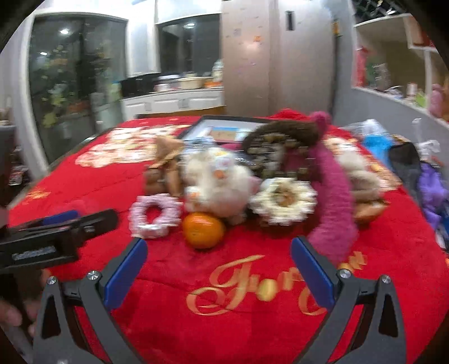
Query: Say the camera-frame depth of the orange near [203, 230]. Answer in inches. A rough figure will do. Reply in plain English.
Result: Relative to the camera, the orange near [203, 230] sits at a depth of 6 in.
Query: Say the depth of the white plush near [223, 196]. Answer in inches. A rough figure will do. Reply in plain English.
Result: Relative to the camera, the white plush near [223, 196] sits at a depth of 6 in.
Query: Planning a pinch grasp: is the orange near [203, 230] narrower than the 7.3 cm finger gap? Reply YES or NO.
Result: YES.
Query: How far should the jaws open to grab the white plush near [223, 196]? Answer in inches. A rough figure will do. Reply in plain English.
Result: For the white plush near [223, 196], the width is 2 in.
